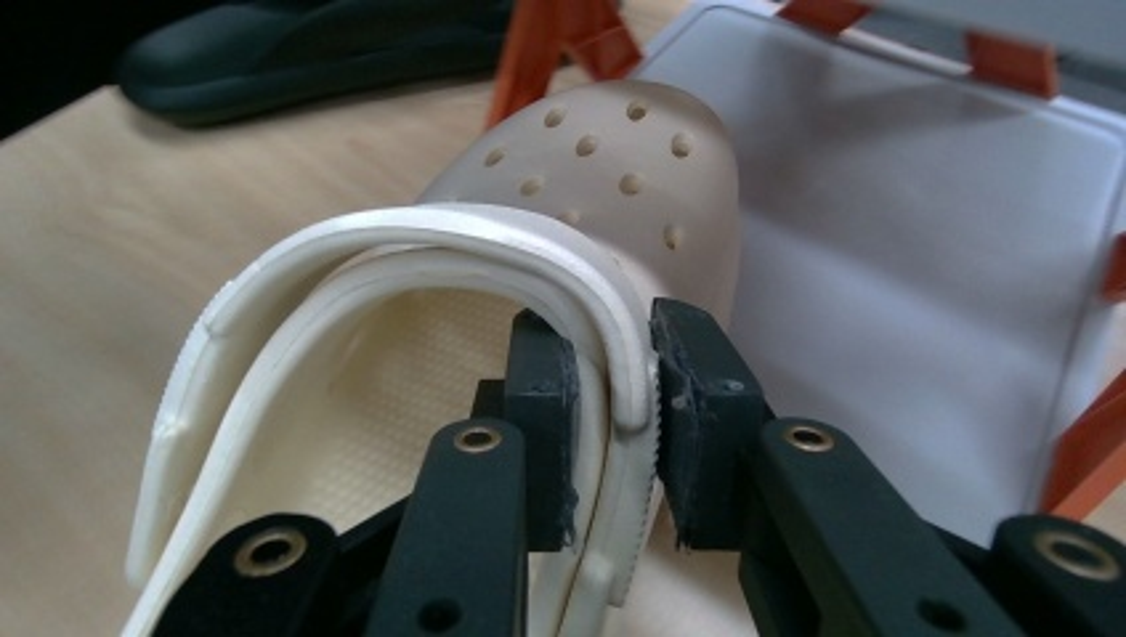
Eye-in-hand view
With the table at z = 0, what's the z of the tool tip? 9.8 cm
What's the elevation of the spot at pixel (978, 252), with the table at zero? 0.0 cm
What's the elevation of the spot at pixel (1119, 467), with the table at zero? 2.7 cm
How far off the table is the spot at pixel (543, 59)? 5.5 cm
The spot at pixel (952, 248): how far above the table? 0.0 cm
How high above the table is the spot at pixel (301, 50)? 3.1 cm
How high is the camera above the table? 19.6 cm
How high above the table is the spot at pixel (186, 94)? 2.2 cm
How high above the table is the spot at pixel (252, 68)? 2.8 cm
